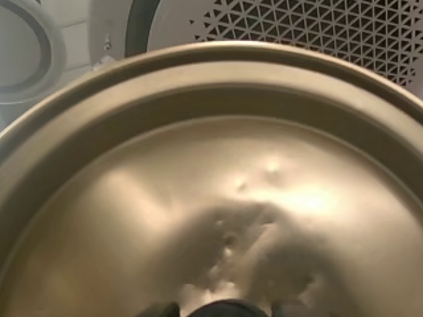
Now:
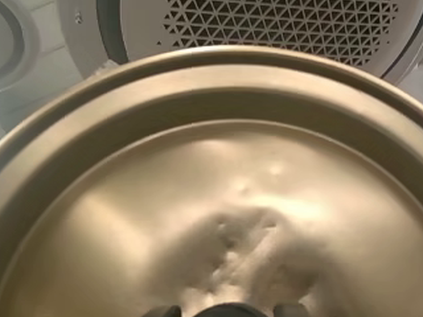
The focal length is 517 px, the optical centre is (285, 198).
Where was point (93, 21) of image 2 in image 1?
[120, 48]
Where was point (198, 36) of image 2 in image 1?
hidden
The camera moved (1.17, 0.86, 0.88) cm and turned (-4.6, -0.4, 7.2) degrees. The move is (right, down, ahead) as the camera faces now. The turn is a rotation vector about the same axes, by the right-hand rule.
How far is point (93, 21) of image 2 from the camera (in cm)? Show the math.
Same point in image 1: (120, 48)
Lens distortion: small
With the camera's turn undone = (120, 48) rotated by (4.6, 0.4, -7.2) degrees = (99, 25)
Shift in x = 99 - 93 = 6 px, too small to triangulate
Depth by eye ≈ 111.9 cm
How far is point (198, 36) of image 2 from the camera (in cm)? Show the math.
Same point in image 1: hidden, so can't triangulate
Depth by eye ≈ 119.2 cm
